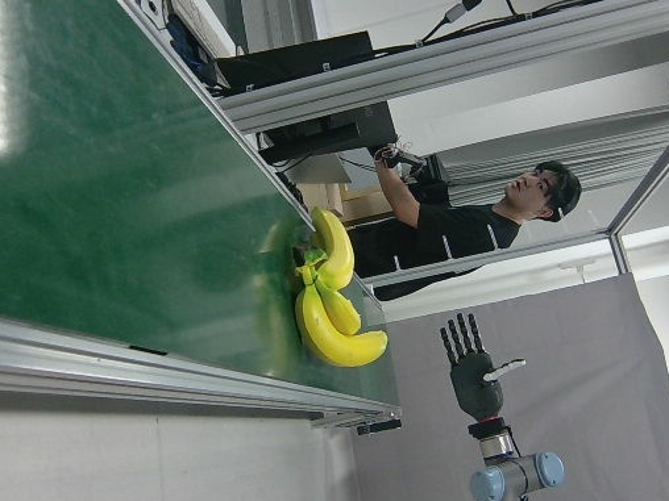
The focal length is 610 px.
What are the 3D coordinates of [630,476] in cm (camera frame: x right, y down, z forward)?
(81.3, 62.3, 164.2)

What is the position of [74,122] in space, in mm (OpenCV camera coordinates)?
(-148, -73, 352)

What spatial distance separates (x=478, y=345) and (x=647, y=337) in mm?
579

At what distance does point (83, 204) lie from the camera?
34.4 centimetres

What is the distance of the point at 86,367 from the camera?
12.50 inches

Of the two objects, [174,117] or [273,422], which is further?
[273,422]

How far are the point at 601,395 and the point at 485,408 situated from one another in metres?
0.477

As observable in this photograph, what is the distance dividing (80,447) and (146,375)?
0.316 m

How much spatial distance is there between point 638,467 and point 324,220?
1.295 m

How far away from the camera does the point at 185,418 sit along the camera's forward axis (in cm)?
85.4

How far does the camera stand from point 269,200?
0.747 metres

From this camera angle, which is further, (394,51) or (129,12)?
(394,51)

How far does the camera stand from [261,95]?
2.721ft

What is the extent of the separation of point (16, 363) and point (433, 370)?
5.512 feet

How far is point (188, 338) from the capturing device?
44.2 centimetres

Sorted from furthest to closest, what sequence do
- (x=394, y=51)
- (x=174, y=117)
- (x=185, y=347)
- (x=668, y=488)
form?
(x=668, y=488)
(x=394, y=51)
(x=174, y=117)
(x=185, y=347)

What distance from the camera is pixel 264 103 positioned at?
2.737ft

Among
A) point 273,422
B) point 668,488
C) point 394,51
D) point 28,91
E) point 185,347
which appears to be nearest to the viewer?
point 28,91

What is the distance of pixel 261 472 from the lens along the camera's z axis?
109.0 cm

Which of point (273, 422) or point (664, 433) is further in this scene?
point (664, 433)

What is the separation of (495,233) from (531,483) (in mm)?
938

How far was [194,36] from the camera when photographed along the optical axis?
144.8 cm

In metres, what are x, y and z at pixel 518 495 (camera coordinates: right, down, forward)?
(0.391, 0.522, 1.284)
